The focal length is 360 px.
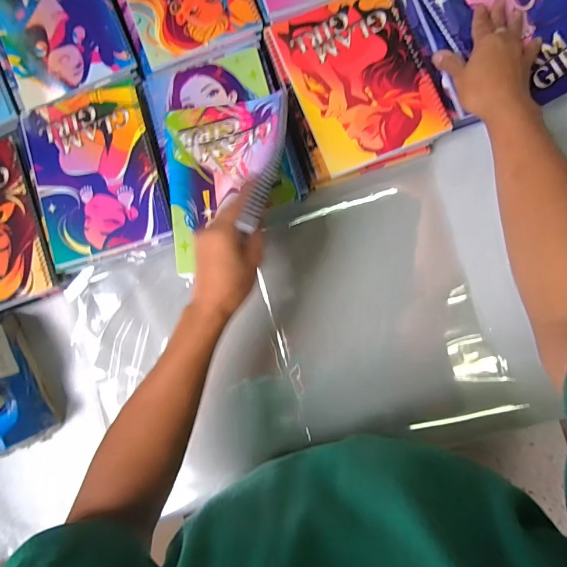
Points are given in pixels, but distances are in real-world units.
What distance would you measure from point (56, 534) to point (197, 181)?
34.3cm

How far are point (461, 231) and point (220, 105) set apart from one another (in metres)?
0.331

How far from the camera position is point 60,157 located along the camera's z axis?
0.418 m

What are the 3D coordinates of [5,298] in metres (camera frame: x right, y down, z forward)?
(-0.334, 0.018, 0.414)

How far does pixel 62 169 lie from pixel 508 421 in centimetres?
60.8

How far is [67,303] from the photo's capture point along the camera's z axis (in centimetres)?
45.1

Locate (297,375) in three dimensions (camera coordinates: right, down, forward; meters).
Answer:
(0.016, 0.115, 0.465)

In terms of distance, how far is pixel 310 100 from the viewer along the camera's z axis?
41.8 centimetres

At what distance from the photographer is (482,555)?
0.638ft

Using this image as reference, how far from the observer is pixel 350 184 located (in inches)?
18.26

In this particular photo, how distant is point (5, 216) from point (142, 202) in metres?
0.172

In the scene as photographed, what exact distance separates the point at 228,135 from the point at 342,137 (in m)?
0.133

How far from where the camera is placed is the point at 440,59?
0.416 m

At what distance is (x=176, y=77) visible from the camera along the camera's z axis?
42.9 cm

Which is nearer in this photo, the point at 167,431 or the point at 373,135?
the point at 167,431

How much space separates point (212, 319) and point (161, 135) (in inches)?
9.72

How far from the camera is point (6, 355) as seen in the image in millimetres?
421

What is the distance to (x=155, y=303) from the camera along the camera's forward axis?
46.7 centimetres

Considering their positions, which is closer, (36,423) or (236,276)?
(236,276)

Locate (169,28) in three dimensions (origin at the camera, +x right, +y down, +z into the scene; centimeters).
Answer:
(-14.1, -31.4, 42.1)

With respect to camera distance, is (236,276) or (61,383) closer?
(236,276)
